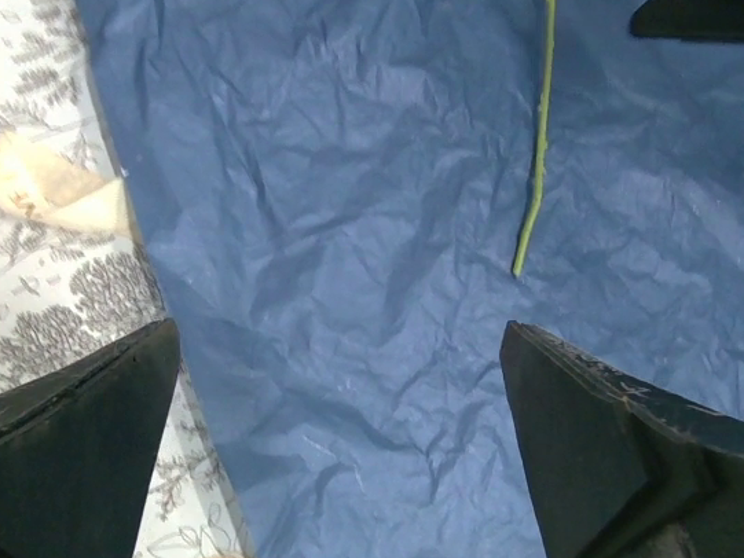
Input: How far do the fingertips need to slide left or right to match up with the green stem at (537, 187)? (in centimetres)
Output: Best guess: 12.7 centimetres to the right.
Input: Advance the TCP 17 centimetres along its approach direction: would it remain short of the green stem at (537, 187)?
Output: Yes.
